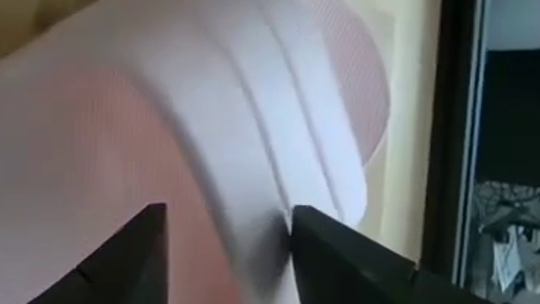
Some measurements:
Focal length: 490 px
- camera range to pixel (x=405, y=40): 28 cm
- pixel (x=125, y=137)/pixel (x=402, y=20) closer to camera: Pixel (x=125, y=137)
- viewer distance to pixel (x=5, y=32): 12 cm
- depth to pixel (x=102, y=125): 11 cm
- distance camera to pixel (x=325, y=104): 13 cm
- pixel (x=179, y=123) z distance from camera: 9 cm
